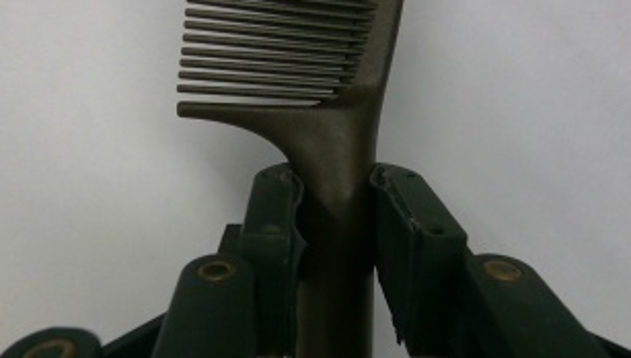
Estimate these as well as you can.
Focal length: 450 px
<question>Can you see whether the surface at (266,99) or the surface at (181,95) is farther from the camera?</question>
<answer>the surface at (181,95)</answer>
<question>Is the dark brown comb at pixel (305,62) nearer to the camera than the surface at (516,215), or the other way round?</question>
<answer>the dark brown comb at pixel (305,62)</answer>
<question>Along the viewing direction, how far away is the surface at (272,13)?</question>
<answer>9.4 centimeters</answer>
